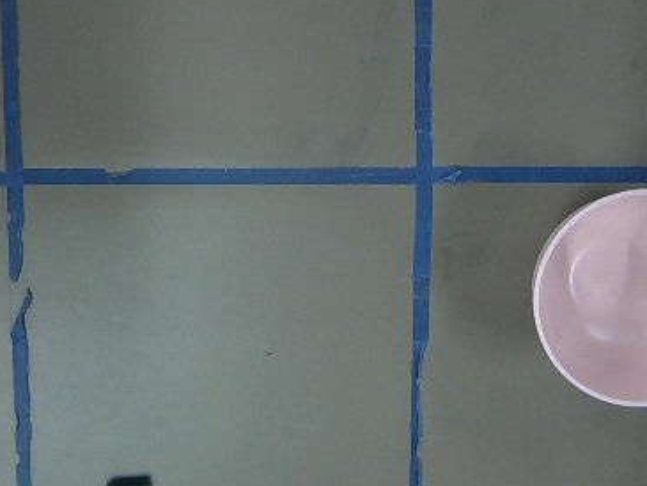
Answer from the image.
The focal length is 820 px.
Let me know the depth of pixel x=148, y=359. Give it in inches.
approximately 20.0 inches
Taking 30 inches as the threshold, is pixel x=413, y=0 beyond it from the camera? Answer yes or no.
no
how far is pixel x=199, y=476 from pixel x=413, y=0 in real life
Give it in inches.
approximately 12.5 inches
How far away does pixel x=325, y=149 sit from the point where this was shot (inches)?
approximately 19.2 inches
Quick one: depth of pixel x=201, y=27 (inches)?
approximately 18.7 inches
